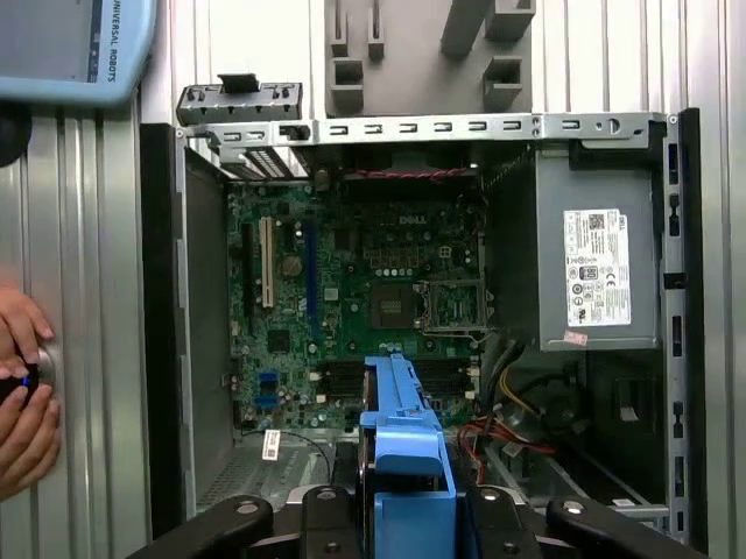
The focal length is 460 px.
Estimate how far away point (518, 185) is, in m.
0.34
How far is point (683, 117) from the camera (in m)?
0.29
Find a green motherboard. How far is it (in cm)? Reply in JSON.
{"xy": [345, 276], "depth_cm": 44.8}
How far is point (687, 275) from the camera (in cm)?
29.4
